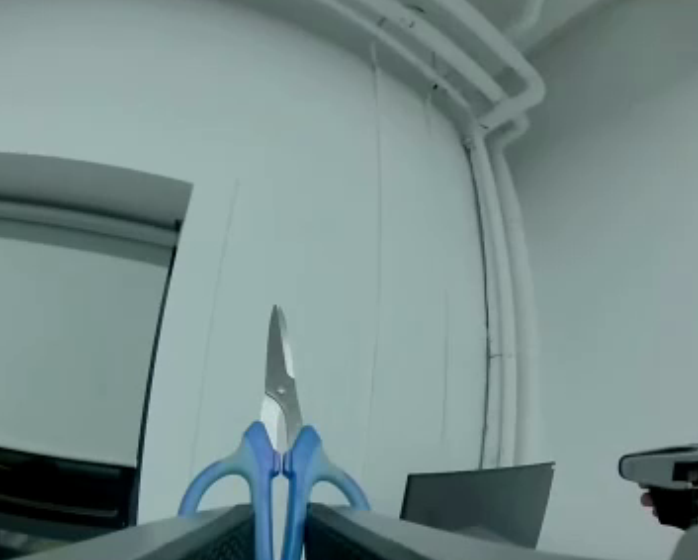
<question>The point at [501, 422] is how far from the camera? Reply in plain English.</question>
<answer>The distance between the lens and the point at [501, 422] is 95.4 centimeters.</answer>
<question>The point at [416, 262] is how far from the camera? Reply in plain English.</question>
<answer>The distance between the lens and the point at [416, 262] is 102.9 centimeters.</answer>
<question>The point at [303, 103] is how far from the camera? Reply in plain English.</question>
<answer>The distance between the lens and the point at [303, 103] is 98.6 centimeters.</answer>
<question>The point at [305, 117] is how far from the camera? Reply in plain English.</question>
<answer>The distance between the lens and the point at [305, 117] is 96.5 centimeters.</answer>
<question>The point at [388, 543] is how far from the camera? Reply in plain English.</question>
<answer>The distance between the lens and the point at [388, 543] is 5.8 centimeters.</answer>
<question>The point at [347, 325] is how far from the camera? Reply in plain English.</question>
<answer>The distance between the lens and the point at [347, 325] is 78.0 centimeters.</answer>
